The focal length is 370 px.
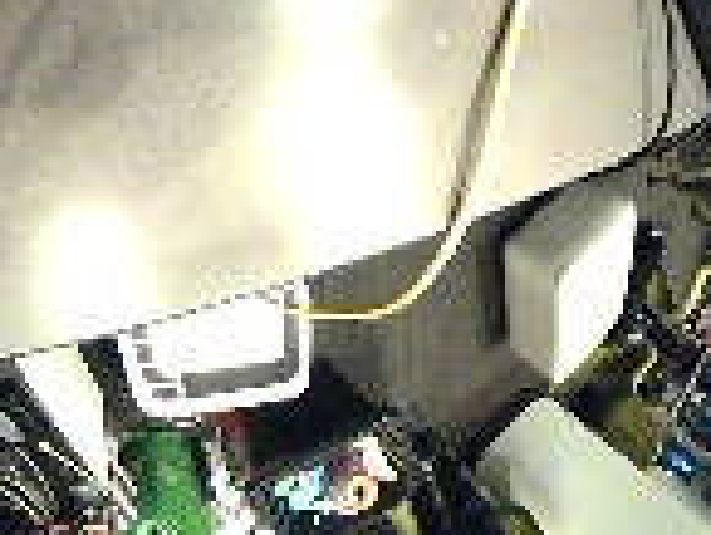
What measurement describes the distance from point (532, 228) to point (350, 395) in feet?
2.604

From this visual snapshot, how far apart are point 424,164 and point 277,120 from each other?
5.9 cm

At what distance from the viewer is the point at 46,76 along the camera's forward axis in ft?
0.202

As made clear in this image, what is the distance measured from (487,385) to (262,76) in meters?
1.862

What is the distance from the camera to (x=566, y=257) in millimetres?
1065

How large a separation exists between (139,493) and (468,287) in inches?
45.70

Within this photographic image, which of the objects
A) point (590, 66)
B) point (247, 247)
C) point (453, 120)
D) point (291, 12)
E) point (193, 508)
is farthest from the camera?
point (193, 508)

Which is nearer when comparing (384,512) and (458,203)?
(458,203)

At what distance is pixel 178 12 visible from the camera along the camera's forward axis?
0.072 m

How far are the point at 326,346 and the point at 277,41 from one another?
3.406ft

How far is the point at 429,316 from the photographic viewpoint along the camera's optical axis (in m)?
1.261

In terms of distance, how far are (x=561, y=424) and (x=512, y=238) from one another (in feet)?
4.037

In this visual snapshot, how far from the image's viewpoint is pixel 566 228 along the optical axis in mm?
1143

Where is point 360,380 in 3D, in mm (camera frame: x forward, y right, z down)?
(1232, 24, 376)

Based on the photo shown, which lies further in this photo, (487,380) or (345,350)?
(487,380)

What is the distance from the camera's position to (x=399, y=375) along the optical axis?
4.356 feet

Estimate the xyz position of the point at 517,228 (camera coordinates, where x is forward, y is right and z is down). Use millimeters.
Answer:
(1318, 594, -128)

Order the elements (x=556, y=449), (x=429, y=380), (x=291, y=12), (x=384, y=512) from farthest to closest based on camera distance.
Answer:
(x=556, y=449)
(x=429, y=380)
(x=384, y=512)
(x=291, y=12)

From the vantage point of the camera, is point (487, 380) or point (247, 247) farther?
point (487, 380)

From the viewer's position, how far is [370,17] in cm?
9.8

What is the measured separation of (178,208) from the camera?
0.095 metres

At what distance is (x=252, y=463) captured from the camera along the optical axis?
33.78 inches

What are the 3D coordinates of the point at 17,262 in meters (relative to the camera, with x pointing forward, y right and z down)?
(0.076, -0.093, 0.002)
